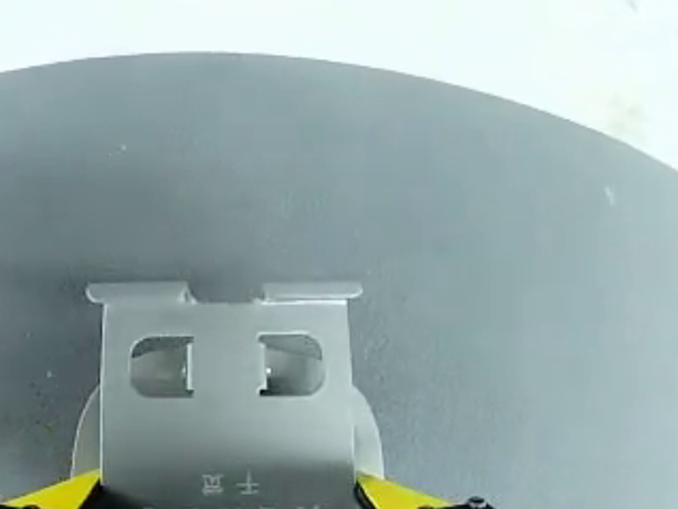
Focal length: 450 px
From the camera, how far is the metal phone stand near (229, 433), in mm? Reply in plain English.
The estimated depth of the metal phone stand near (229, 433) from the camera is 92 millimeters.
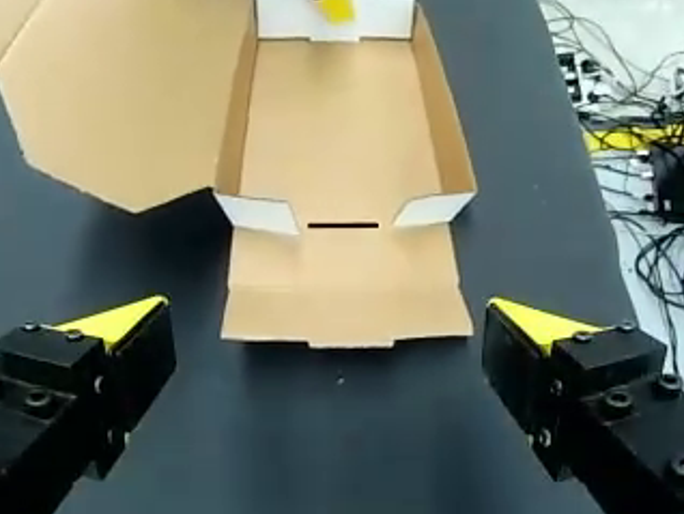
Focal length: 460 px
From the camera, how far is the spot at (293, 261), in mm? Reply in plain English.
The estimated depth of the spot at (293, 261) from the camera is 271 millimeters.
